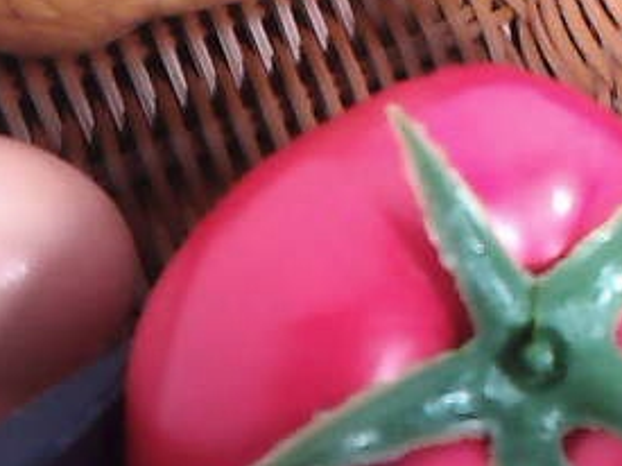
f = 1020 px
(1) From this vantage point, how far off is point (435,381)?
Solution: Close to 101 millimetres.
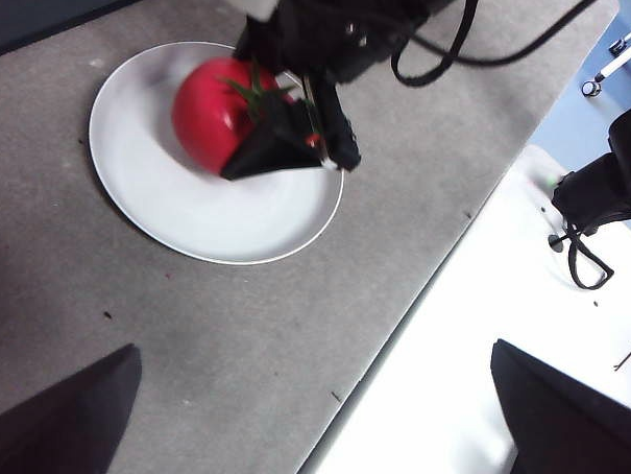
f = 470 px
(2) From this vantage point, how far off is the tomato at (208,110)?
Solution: Close to 305 millimetres.
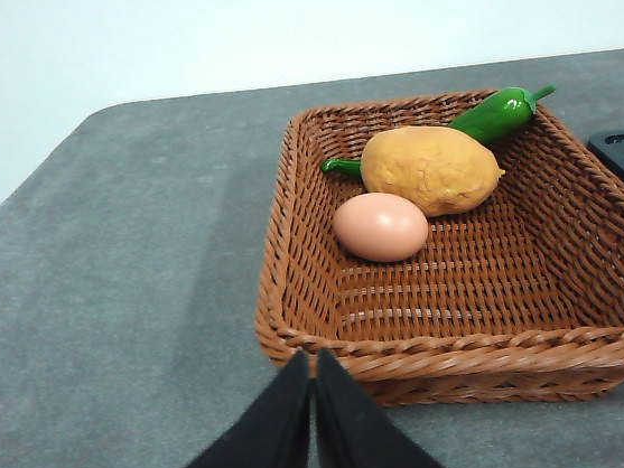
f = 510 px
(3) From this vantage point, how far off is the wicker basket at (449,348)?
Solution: Close to 193 millimetres.
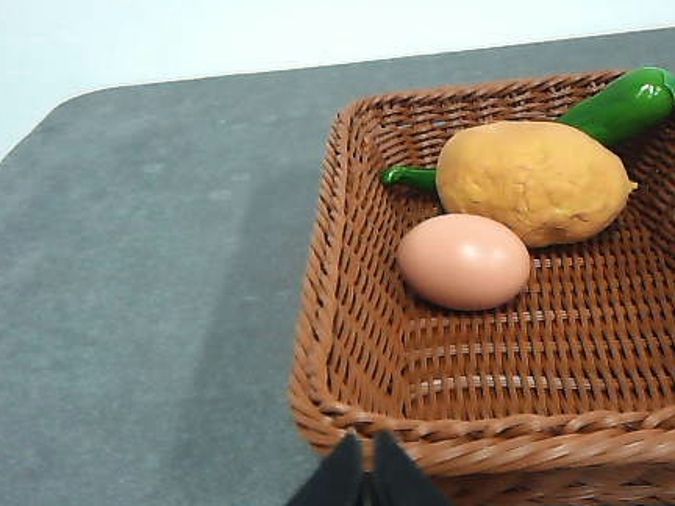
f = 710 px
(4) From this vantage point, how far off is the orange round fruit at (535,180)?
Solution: Close to 326 millimetres.
